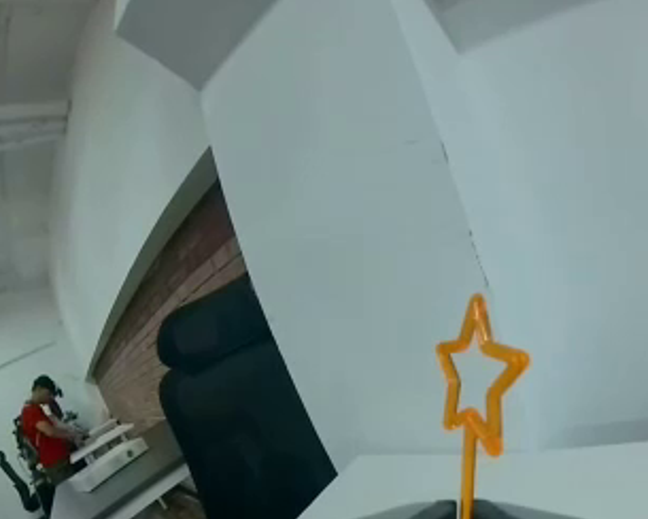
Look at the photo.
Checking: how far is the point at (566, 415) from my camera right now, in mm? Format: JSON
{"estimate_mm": 381}
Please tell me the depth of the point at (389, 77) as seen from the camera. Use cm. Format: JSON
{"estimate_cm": 36.0}
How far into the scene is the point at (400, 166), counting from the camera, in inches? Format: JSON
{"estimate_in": 14.2}
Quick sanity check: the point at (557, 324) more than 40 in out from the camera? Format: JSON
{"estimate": false}
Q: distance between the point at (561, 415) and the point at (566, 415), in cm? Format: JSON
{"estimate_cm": 0.9}
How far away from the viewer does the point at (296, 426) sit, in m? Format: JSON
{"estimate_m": 0.680}
